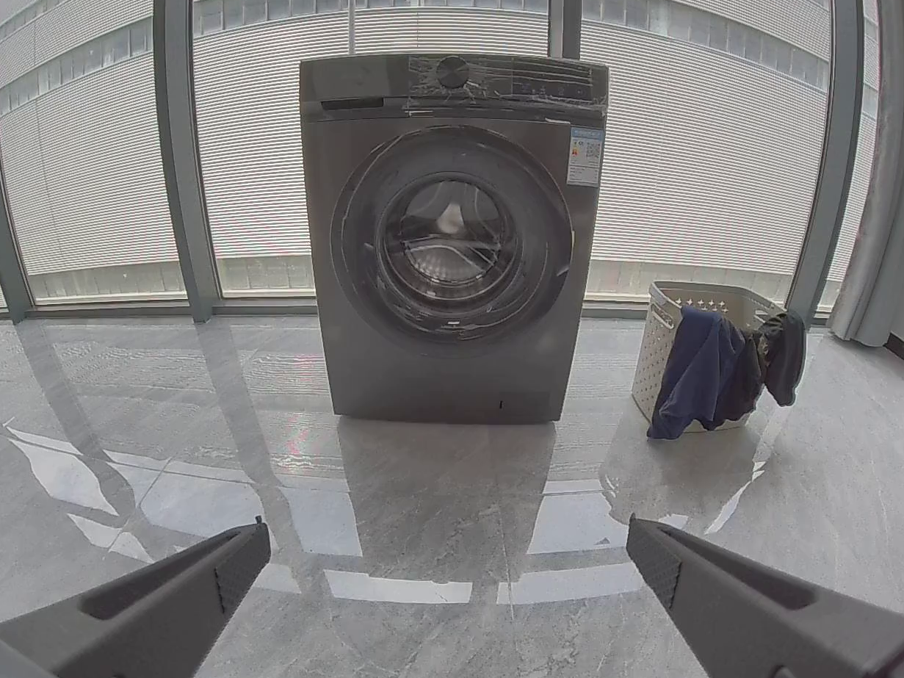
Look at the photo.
### Report the depth value at the cream laundry basket seen at <746, 310>. Tell me briefly.
About 95.1 centimetres.

### will need to grip the grey washing machine seen at <452, 172>, how wide is it
Tell me briefly.
My estimate is 57.8 centimetres.

### How far is the cream laundry basket seen at <746, 310> located from the grey washing machine seen at <452, 172>? Tell me briefly.
Just about 95.6 centimetres.

